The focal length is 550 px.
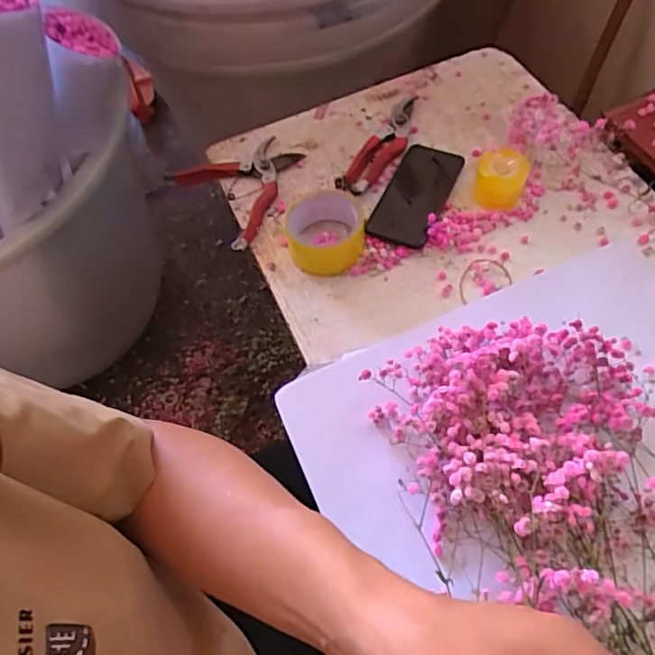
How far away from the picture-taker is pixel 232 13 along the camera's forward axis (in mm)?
885

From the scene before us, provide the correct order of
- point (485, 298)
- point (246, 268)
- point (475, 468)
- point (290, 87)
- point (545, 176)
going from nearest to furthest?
point (475, 468) < point (485, 298) < point (545, 176) < point (290, 87) < point (246, 268)

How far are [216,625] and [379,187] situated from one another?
52.7 cm

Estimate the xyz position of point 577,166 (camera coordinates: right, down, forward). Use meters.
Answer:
(0.313, -0.202, 0.690)

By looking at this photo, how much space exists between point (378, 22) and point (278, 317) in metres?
0.673

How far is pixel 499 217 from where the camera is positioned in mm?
670

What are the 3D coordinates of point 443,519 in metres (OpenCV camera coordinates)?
(0.104, 0.172, 0.496)

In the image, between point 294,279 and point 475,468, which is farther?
point 294,279

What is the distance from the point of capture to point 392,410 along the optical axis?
539 millimetres

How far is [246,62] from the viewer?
3.148ft

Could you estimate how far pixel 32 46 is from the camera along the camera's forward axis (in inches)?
24.98

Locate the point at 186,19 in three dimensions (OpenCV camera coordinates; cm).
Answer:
(-23.0, -50.3, 89.8)

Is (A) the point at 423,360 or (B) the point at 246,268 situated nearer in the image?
(A) the point at 423,360

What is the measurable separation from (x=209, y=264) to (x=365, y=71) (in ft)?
2.363

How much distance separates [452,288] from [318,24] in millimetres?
554

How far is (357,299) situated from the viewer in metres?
0.626

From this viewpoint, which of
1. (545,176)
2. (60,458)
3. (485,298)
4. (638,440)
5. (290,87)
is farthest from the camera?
(290,87)

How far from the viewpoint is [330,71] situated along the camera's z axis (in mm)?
970

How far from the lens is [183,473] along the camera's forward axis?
357mm

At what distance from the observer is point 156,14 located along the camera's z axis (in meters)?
0.929

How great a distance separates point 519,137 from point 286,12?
0.429 meters

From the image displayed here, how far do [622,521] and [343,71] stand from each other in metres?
0.827

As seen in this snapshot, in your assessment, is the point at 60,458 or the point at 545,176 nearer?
the point at 60,458
